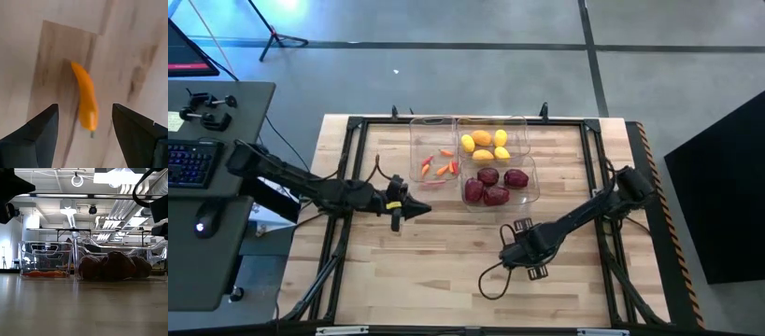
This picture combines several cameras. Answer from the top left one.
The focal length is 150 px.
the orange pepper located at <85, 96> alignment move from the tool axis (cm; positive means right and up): -0.2, 0.3
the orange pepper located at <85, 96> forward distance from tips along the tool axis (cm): 1.6
